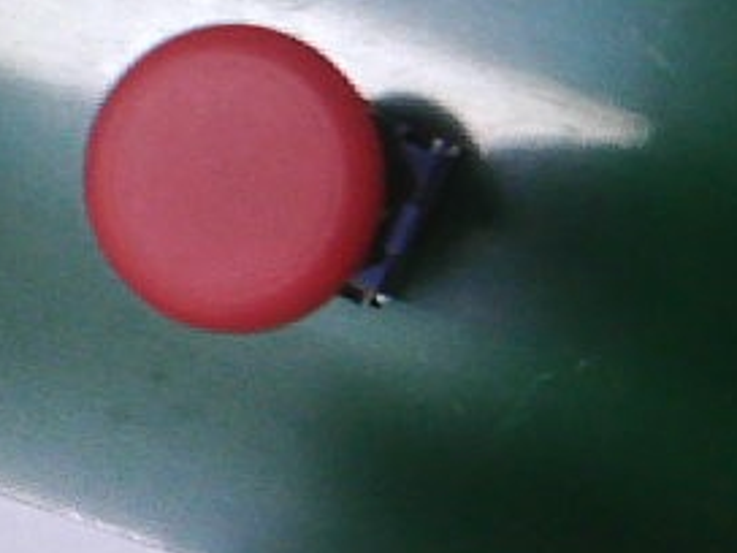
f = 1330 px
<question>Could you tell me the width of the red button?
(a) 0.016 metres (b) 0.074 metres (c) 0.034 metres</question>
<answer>(c) 0.034 metres</answer>
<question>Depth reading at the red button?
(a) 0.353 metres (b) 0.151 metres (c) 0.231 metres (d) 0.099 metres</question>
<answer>(b) 0.151 metres</answer>
